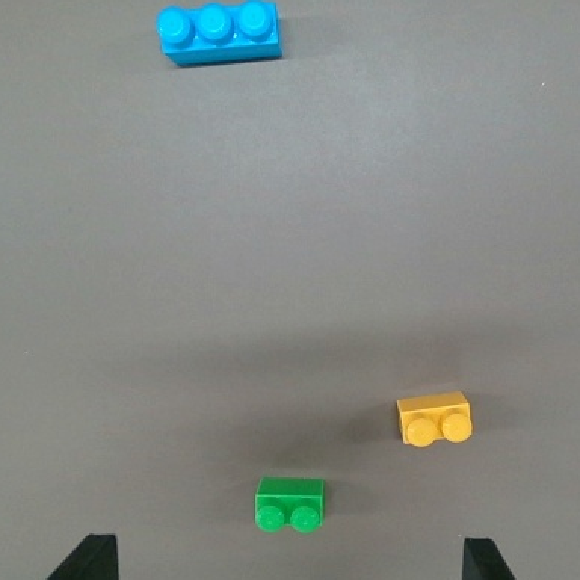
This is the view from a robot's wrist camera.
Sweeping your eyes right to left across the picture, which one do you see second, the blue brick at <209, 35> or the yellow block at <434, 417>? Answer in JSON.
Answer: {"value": "the blue brick"}
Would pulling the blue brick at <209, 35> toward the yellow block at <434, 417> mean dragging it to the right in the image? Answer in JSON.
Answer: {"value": "yes"}
